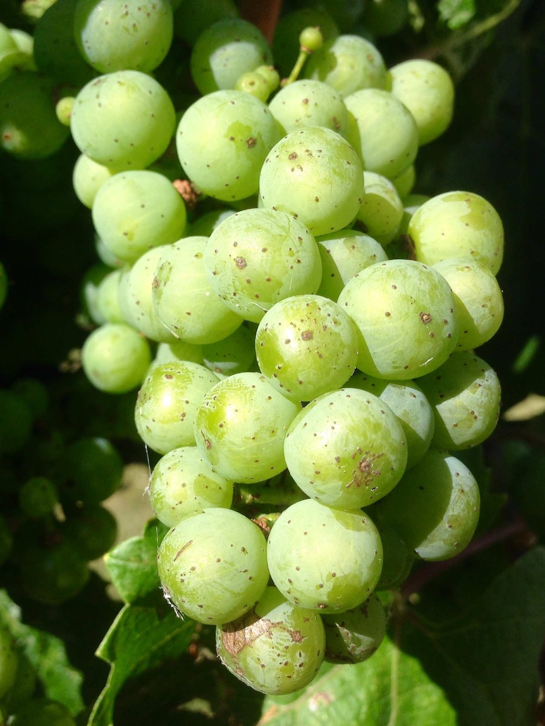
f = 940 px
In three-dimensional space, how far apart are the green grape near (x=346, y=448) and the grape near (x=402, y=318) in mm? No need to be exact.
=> 19 millimetres
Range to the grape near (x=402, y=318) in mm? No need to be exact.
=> 119 millimetres
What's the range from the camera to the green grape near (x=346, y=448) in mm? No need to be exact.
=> 112 millimetres
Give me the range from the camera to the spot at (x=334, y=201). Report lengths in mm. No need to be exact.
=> 127 millimetres
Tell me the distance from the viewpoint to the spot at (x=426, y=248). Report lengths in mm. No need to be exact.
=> 140 millimetres
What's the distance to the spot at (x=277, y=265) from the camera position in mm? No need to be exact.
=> 120 millimetres
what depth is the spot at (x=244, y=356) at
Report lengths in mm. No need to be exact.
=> 137 millimetres
